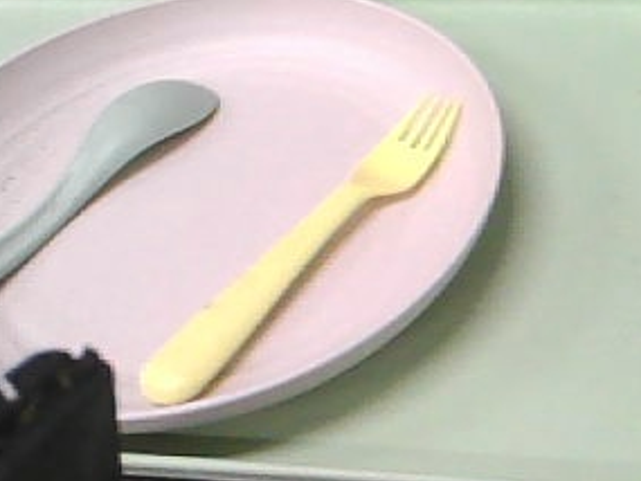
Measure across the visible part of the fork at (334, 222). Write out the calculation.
True size ≈ 15.9 cm
Endpoints: (149, 399), (461, 103)
Apparent size = √((461 − 149)² + (399 − 103)²) = 430 px
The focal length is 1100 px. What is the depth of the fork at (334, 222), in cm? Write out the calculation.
Distance = focal length × true size / apparent size = 1100 × 15.9 / 430 = 40.7 cm
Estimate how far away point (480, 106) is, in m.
0.416
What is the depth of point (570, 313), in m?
0.366
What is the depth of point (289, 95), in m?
0.465
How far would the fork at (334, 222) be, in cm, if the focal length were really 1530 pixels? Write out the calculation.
Distance = focal length × true size / apparent size = 1530 × 15.9 / 430 = 56.6 cm
